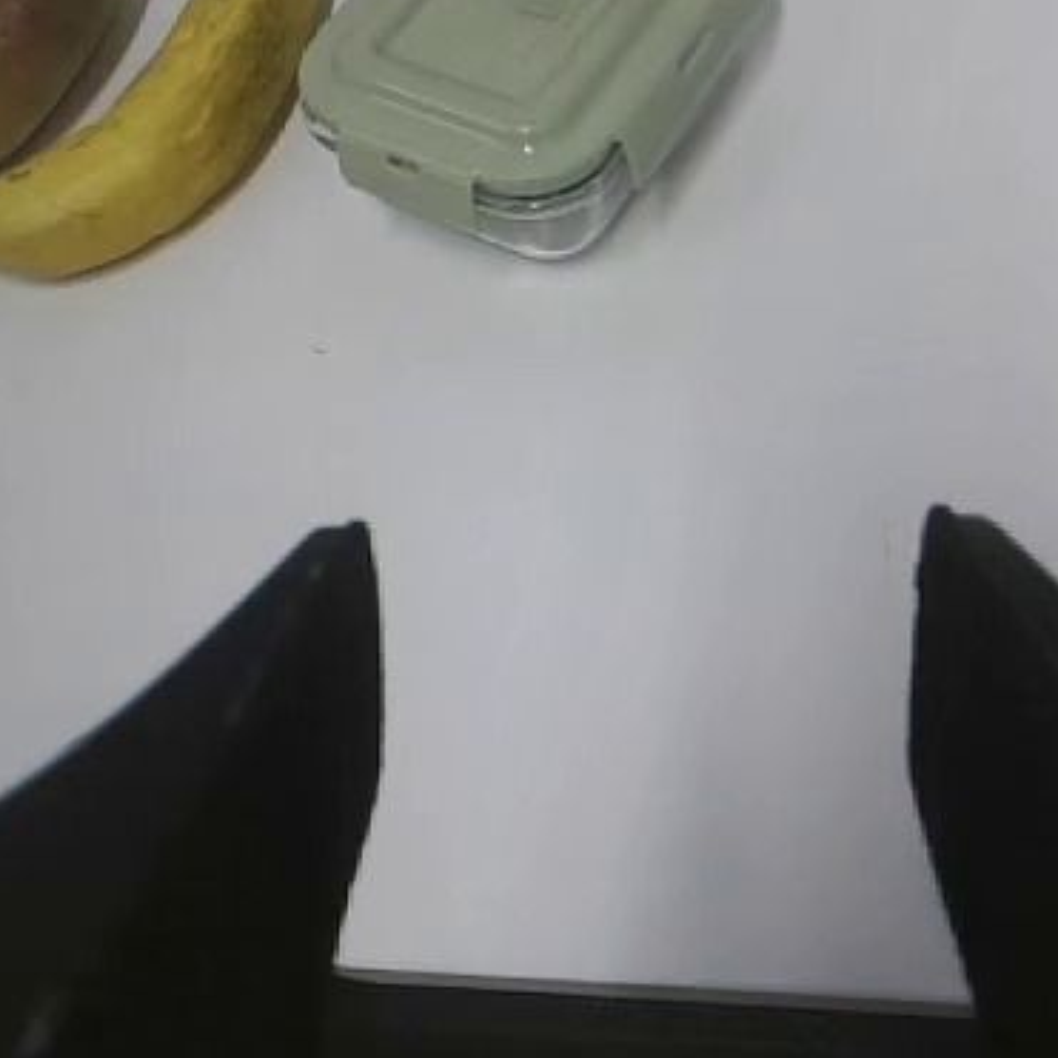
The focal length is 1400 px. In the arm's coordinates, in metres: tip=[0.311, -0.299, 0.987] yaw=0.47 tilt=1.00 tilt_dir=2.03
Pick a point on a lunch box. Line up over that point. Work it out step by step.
Lunch box: at (540, 21)
Where the gripper would land: (617, 999)
Error right in the picture ≈ -0.020 m
Error up in the picture ≈ 0.248 m
Picture right, in the arm's axes = (cos(yaw), sin(yaw)) = (cos(0.47), sin(0.47)) = (0.892, 0.453)
Picture up, in the arm's axes = (-sin(yaw), cos(yaw)) = (-0.453, 0.892)
Move = error right × picture right + error up × picture up = -0.020 × (0.892, 0.453) + 0.248 × (-0.453, 0.892) = (-0.130, 0.212) m
Target = tip + move = (0.311, -0.299) + (-0.130, 0.212) = (0.181, -0.087) m
Length of the move = √((-0.130)² + 0.212²) = 0.249 m
Already lined up (within 0.02 m)? 0.249 ≥ 0.02, so no
